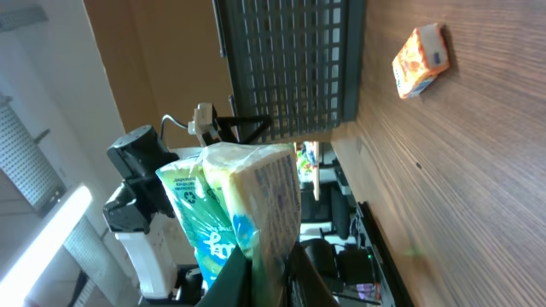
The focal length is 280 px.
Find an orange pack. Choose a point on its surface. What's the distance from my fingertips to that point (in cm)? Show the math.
Where the fingertips would meet: at (269, 254), depth ≈ 9.5 cm
Orange pack: at (421, 60), depth ≈ 28.4 cm
Ahead = object depth − fingertip depth = 28.4 − 9.5 = 18.9 cm
Right of the fingertips ≈ 15.7 cm
Down from the fingertips ≈ -13.0 cm
Total distance = √(ahead² + right² + down²) = √(18.9² + 15.7² + (-13.0)²) = 27.8 cm
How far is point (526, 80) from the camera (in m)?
0.198
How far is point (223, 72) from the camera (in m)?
0.868
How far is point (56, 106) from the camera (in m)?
2.156
